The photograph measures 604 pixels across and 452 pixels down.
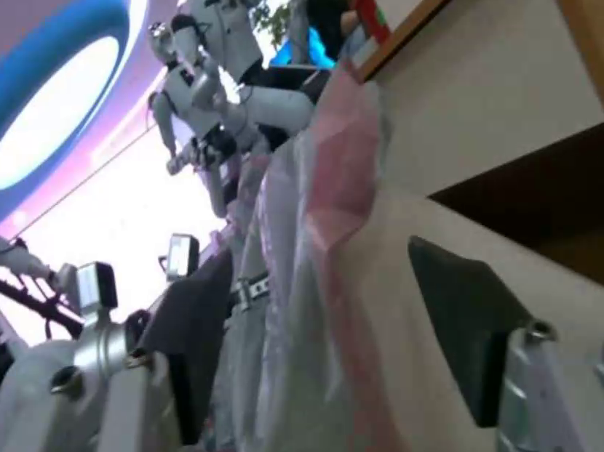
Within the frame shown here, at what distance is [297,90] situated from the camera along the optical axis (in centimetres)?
166.1

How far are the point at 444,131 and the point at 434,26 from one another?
0.339ft

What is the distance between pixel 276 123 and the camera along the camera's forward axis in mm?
1619

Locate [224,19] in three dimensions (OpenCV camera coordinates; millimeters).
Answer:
(-329, -659, 1495)

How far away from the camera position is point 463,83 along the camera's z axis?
39.7 centimetres

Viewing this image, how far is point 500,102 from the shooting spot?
0.385 m

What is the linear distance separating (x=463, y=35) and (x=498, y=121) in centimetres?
8.5

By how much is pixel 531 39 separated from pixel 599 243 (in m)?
0.348

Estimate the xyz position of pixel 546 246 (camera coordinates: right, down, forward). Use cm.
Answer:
(43.4, 2.8, 62.6)

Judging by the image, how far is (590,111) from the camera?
0.339 m

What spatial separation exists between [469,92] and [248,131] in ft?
4.317

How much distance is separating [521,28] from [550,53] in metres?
0.032

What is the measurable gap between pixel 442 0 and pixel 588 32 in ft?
0.423

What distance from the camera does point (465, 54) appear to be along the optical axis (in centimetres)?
37.9

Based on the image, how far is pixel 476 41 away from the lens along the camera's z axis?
365 mm

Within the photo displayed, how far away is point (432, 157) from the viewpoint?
475 mm

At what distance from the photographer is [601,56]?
32.5cm

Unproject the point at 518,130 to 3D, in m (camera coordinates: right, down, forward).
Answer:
(0.238, -0.079, 0.390)
